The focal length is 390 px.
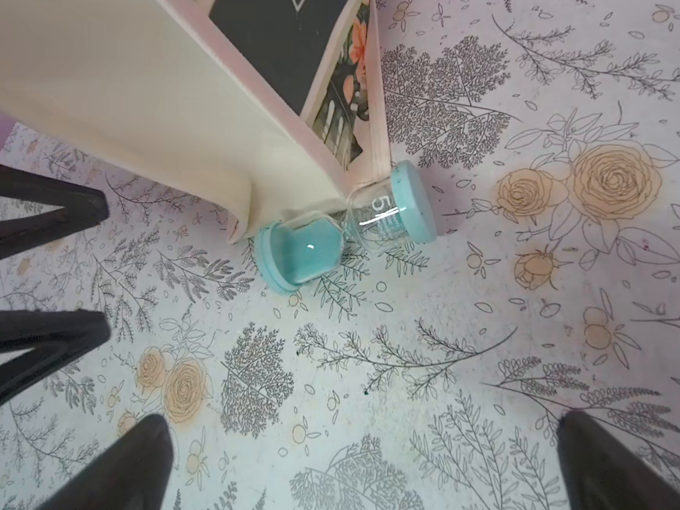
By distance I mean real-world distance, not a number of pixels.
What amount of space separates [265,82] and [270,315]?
0.15 metres

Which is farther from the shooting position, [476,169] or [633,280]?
[476,169]

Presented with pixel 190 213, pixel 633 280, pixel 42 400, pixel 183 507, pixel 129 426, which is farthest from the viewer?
pixel 42 400

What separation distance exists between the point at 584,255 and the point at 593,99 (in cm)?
8.2

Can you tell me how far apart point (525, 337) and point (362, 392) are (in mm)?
92

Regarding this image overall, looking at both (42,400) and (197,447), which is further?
(42,400)

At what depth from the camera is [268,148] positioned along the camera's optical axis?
0.731 feet

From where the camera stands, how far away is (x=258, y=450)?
0.818 ft

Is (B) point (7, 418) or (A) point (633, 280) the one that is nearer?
(A) point (633, 280)

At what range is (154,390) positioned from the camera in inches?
11.97

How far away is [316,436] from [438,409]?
0.07 m

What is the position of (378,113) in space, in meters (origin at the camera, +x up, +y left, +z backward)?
(0.093, -0.028, -0.267)

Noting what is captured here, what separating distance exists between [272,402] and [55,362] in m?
0.12

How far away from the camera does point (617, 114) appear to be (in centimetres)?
19.3

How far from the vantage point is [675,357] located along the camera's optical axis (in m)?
0.16

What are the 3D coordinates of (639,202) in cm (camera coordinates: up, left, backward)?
(2.4, -14.5, -18.0)

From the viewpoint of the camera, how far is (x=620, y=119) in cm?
19.2

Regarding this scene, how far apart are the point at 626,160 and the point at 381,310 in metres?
0.15

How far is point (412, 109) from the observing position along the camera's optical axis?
0.26 meters

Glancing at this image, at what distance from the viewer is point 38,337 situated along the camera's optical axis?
14.1cm

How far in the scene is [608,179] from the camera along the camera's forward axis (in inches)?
7.43

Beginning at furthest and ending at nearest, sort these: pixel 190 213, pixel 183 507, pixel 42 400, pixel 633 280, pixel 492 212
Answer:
pixel 42 400
pixel 190 213
pixel 183 507
pixel 492 212
pixel 633 280

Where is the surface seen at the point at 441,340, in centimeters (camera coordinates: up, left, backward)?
(-4.1, -5.5, -21.2)
